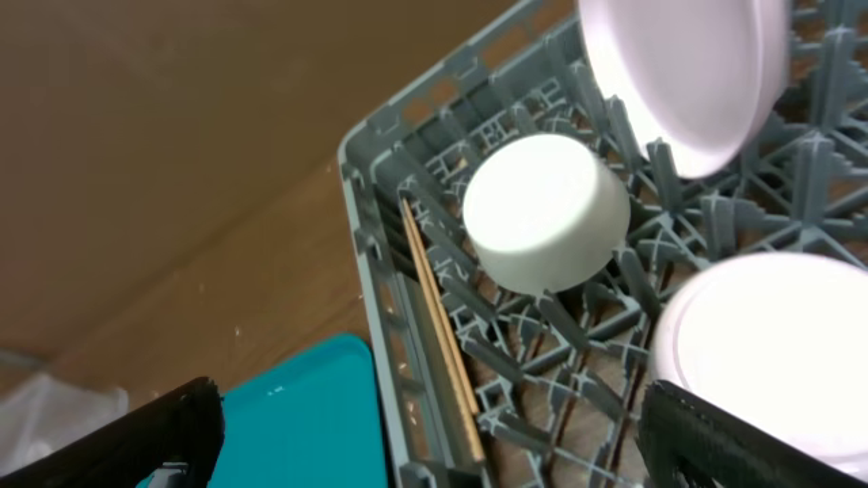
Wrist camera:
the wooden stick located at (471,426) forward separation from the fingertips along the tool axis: 0.16 m
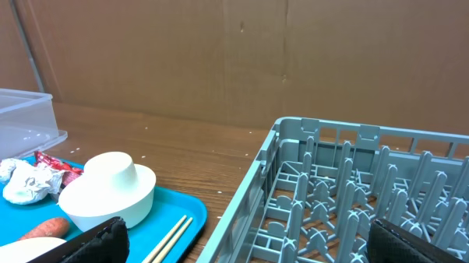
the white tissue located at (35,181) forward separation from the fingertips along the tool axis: 0.24 m
